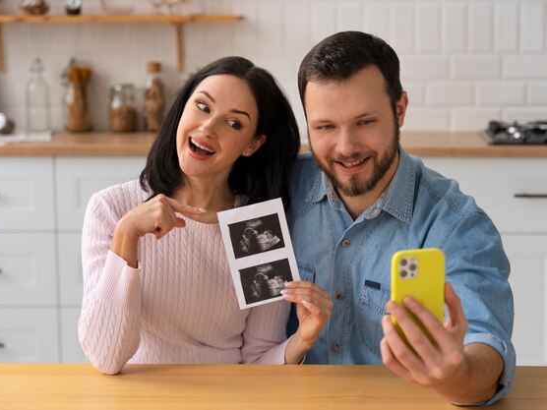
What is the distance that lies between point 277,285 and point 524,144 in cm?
212

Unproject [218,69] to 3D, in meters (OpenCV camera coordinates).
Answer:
(-0.13, -0.32, 2.23)

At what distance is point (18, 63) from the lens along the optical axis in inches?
176

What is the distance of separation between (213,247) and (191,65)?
2310 mm

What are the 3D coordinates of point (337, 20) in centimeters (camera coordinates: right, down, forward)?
(29, -83, 432)

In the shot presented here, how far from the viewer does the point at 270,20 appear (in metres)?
4.35

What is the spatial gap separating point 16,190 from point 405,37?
5.99 ft

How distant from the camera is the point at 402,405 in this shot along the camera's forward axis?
1642 mm

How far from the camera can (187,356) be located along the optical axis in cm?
222

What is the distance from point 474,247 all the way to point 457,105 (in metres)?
2.53

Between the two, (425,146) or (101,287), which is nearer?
(101,287)

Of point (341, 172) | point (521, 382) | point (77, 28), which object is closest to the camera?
point (521, 382)

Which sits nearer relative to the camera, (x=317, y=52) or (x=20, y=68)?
(x=317, y=52)

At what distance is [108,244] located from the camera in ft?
6.91

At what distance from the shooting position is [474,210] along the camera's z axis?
1972mm

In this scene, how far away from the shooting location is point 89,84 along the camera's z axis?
445 centimetres

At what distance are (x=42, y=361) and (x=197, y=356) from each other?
191cm

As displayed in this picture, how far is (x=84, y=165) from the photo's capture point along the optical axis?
383cm

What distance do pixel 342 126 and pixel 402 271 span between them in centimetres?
62

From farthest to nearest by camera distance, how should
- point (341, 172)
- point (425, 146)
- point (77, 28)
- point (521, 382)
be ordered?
point (77, 28) → point (425, 146) → point (341, 172) → point (521, 382)

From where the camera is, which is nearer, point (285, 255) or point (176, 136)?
point (285, 255)

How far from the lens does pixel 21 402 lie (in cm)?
167

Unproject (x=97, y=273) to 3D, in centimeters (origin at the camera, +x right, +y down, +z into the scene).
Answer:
(-38, 15, 207)
